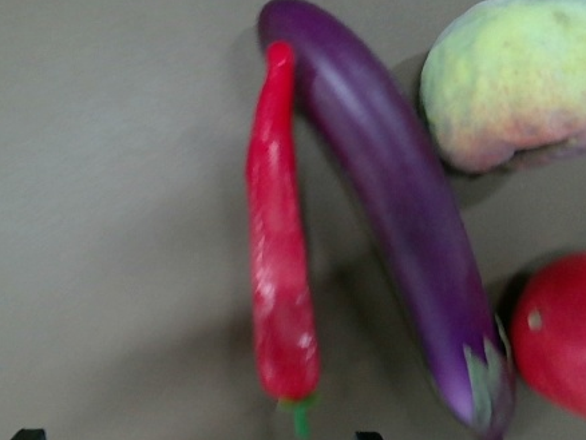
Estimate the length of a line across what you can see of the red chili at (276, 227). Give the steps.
True size ~ 15.5 cm
Edges: (264, 82), (291, 407)
Size in pixels = sqrt((291 - 264)**2 + (407 - 82)**2) = 326 px
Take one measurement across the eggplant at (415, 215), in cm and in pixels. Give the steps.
True size ~ 3.8 cm
Edges: (375, 236), (454, 196)
Size in pixels = sqrt((454 - 375)**2 + (236 - 196)**2) = 89 px
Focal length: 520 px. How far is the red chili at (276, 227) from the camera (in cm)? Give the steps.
Depth = focal length * true size / size in pixels = 520 * 15.5 / 326 = 24.7 cm
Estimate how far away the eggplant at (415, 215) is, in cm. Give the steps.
Depth = focal length * true size / size in pixels = 520 * 3.8 / 89 = 22.2 cm
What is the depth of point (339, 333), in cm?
27.3
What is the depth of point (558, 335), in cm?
22.7
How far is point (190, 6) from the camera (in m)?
0.246
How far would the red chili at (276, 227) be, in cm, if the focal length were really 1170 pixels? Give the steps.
Depth = focal length * true size / size in pixels = 1170 * 15.5 / 326 = 55.6 cm
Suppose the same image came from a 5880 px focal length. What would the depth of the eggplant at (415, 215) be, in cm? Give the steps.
Depth = focal length * true size / size in pixels = 5880 * 3.8 / 89 = 251.1 cm
